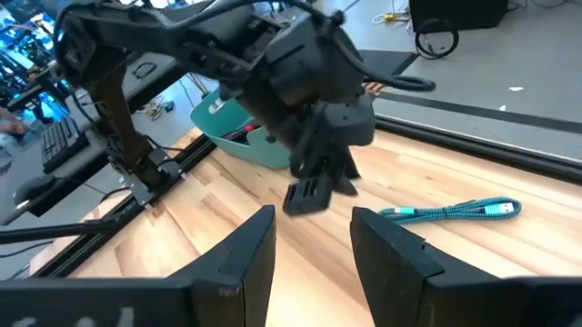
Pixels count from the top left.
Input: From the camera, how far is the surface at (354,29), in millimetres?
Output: Approximately 3084mm.
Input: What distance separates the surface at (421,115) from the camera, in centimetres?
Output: I'd estimate 178.3cm.
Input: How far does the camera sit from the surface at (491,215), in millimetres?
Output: I'd say 362mm.
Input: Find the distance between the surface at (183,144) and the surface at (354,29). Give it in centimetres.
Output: Somewhere around 281.7cm.
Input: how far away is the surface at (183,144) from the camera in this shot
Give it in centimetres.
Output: 82.4cm or so.
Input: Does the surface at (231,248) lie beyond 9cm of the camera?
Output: No.
